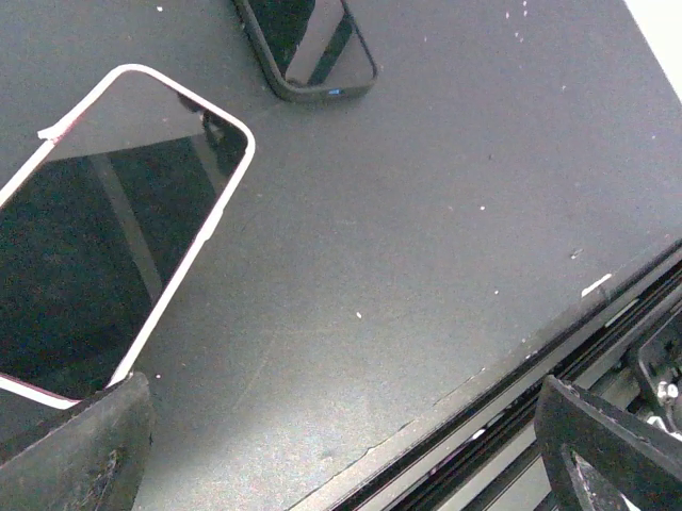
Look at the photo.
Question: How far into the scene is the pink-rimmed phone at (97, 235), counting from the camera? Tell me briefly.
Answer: Relative to the camera, the pink-rimmed phone at (97, 235) sits at a depth of 6.8 inches.

